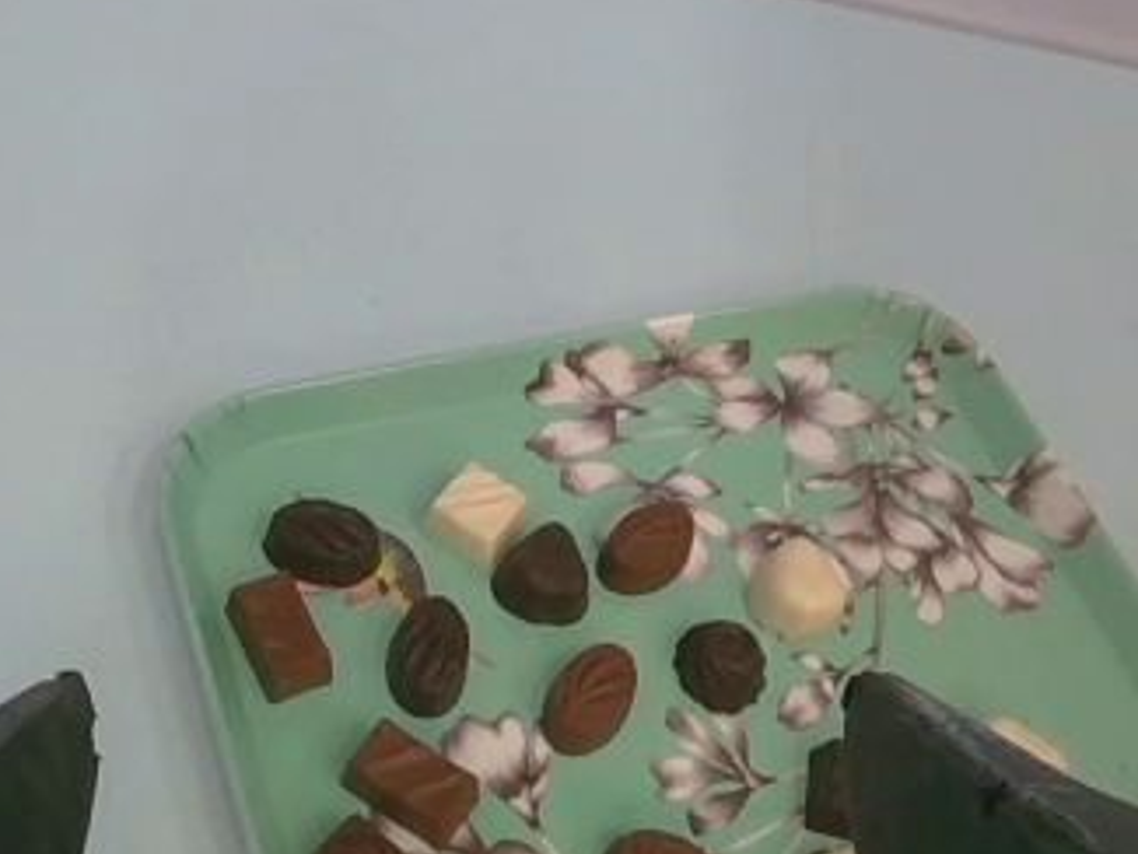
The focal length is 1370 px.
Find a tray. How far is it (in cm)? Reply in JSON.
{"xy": [838, 414], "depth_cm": 49.6}
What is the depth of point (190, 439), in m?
0.43
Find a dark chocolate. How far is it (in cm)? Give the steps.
Position in the image: (544, 572)
Endpoints: (512, 547), (579, 614)
Size in pixels = sqrt((579 - 512)**2 + (614 - 547)**2) = 95 px
Physical size ~ 2.9 cm
Distance from the camera = focal length * physical size / size in pixels = 1370 * 2.9 / 95 = 41.8 cm
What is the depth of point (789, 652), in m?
0.44
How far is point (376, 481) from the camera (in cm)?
44.5
